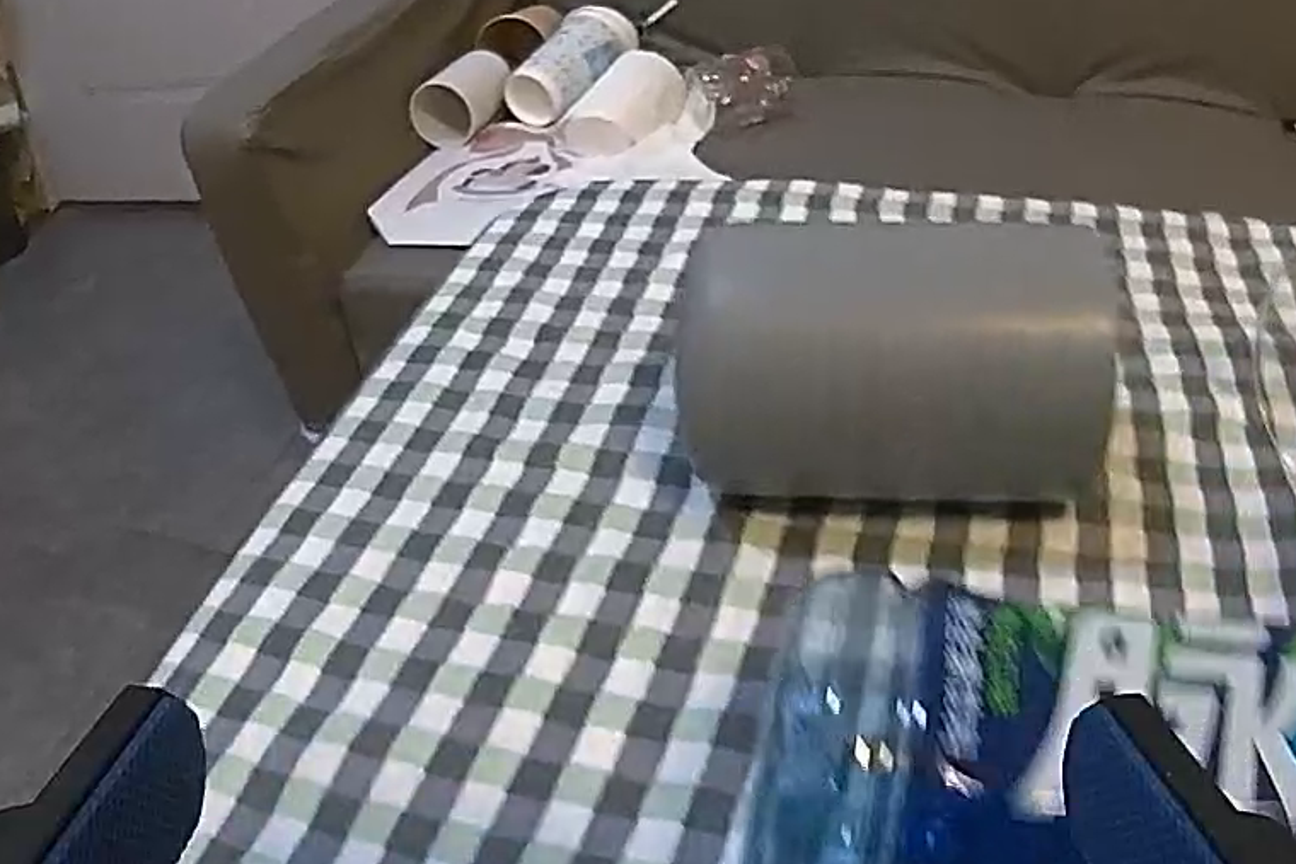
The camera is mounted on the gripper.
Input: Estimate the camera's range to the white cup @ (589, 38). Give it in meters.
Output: 1.014 meters.
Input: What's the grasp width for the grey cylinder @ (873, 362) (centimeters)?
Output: 6.6 centimeters.
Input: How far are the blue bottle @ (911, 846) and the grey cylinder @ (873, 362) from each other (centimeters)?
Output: 12.2 centimeters.
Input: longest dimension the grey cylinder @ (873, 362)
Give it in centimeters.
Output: 10.0 centimeters.
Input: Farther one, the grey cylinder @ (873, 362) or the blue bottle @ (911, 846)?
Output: The grey cylinder.
